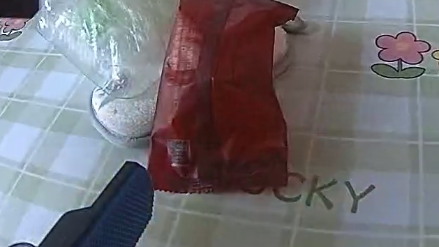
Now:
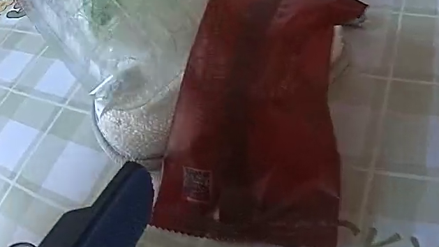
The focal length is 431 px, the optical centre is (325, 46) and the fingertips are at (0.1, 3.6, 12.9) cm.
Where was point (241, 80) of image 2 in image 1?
[205, 69]
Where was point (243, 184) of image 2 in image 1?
[213, 148]
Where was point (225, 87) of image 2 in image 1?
[193, 75]
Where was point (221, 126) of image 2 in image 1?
[193, 105]
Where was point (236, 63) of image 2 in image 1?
[200, 57]
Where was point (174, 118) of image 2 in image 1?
[157, 105]
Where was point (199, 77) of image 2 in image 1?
[174, 71]
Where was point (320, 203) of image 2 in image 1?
[273, 158]
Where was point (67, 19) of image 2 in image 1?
[67, 34]
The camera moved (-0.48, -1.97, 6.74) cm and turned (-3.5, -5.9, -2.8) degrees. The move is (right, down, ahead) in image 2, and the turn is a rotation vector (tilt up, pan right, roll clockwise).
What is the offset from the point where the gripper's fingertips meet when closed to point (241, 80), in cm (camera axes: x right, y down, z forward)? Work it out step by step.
Same point in image 1: (205, 69)
Lens distortion: small
With the camera's turn undone = (205, 69) rotated by (3.5, 5.9, 2.8) degrees = (251, 38)
Disparity in y = 38 - 80 = -42 px
Pixels from centre = 38 - 46 = -8 px
Depth = (focal length · move down - pixels from centre · move ahead) / disparity = (431 · (-1.97) - (-8) · 6.74) / (-42) = (-849.07 - (-53.92)) / (-42) = -795.15 / (-42) = 18.9 cm
Right of the camera = (x - centre x) · depth / focal length = (241 - 325) · 18.9 / 431 = -3.7 cm
Down from the camera = (y - centre y) · depth / focal length = (80 - 46) · 18.9 / 431 = 1.5 cm
Offset = (right, down, depth) - fingertips = (-3.7, 1.5, 18.9) - (0.1, 3.6, 12.9) = (-3.8, -2.1, 6.0) cm
If I closed now, would that point be between the fingertips? no
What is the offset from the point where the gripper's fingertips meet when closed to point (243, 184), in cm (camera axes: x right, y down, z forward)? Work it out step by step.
Same point in image 1: (213, 148)
Lens distortion: small
With the camera's turn undone = (213, 148) rotated by (3.5, 5.9, 2.8) degrees = (256, 114)
Disparity in y = 114 - 184 = -70 px
Pixels from centre = 114 - 46 = 68 px
Depth = (focal length · move down - pixels from centre · move ahead) / disparity = (431 · (-1.97) - 68 · 6.74) / (-70) = (-849.07 - 458.32) / (-70) = -1307.39 / (-70) = 18.7 cm
Right of the camera ≈ -3.7 cm
Down from the camera ≈ 6.3 cm
Offset = (right, down, depth) - fingertips = (-3.7, 6.3, 18.7) - (0.1, 3.6, 12.9) = (-3.8, 2.7, 5.8) cm
If I closed now, would that point be between the fingertips? no
